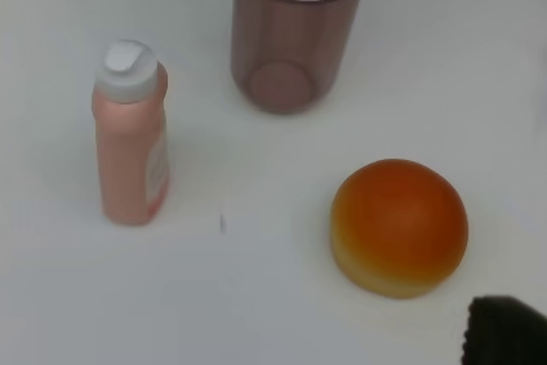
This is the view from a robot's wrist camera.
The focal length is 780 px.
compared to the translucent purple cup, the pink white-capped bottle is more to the left in this shot.
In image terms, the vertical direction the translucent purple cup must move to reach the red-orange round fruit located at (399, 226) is down.
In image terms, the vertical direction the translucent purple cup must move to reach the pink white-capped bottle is down.
